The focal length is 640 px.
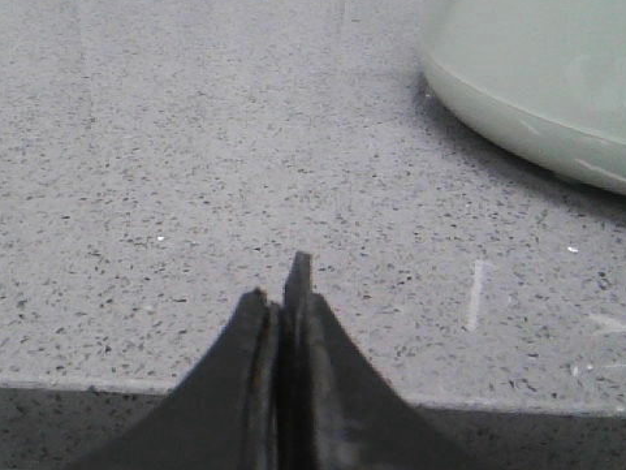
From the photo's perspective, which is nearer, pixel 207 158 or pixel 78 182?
pixel 78 182

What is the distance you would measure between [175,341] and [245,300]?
82 mm

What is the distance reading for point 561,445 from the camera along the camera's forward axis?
7.59 inches

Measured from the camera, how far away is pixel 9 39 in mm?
398

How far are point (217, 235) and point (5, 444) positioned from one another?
0.097 metres

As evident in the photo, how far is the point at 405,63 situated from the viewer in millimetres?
423

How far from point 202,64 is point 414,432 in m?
0.350

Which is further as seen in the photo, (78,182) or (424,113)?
(424,113)

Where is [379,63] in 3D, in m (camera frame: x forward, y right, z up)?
(0.419, 0.044, 0.114)

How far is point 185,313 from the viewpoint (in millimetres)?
206

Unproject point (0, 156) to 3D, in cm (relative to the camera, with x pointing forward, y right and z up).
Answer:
(27.6, -13.7, 3.4)

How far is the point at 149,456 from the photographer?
65 mm

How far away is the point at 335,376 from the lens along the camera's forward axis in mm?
89

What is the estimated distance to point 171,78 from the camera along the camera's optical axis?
0.366m

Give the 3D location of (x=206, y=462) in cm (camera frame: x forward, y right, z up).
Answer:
(6.4, -1.1, -2.2)

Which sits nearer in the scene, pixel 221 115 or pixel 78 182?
pixel 78 182

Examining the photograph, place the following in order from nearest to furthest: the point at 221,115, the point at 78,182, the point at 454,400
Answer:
the point at 454,400 → the point at 78,182 → the point at 221,115

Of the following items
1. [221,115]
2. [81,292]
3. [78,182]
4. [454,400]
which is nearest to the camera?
[454,400]

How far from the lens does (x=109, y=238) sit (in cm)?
23.4

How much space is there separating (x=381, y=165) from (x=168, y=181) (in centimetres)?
9.9

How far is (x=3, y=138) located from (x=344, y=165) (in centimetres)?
15.9

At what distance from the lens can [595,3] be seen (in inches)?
9.36

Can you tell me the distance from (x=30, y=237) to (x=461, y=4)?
21.0 centimetres
